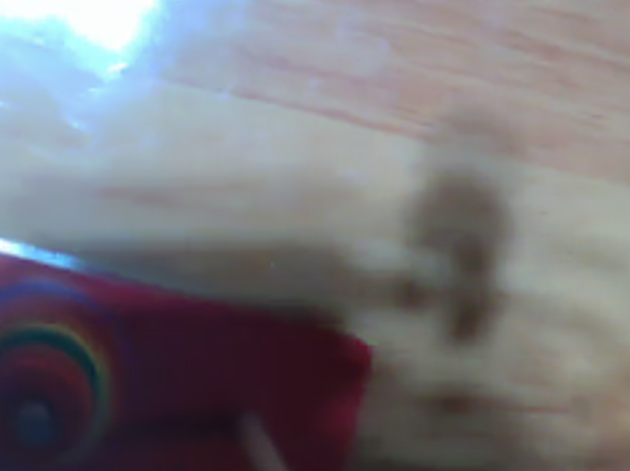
What depth would a depth sensor at the camera report for pixel (154,153)? Tell me briefly.
Close to 356 millimeters.
What is the depth value of pixel (499,30)? Tell me briefly.
Estimated at 365 millimeters.
please estimate depth for pixel (132,333)
Tell me briefly.
359 millimeters or so.
Quick one: depth of pixel (309,268)? Tell me briefly.
Estimated at 365 millimeters.
